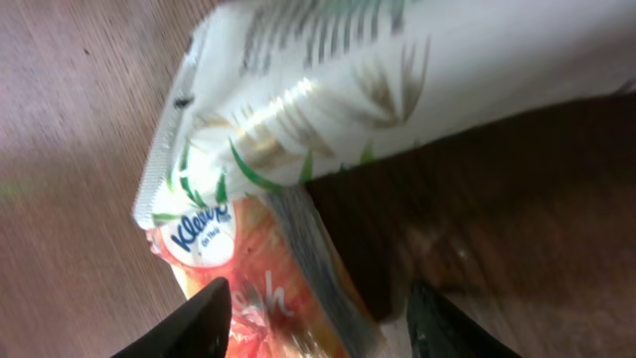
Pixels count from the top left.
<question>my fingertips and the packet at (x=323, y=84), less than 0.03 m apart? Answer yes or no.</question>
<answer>No</answer>
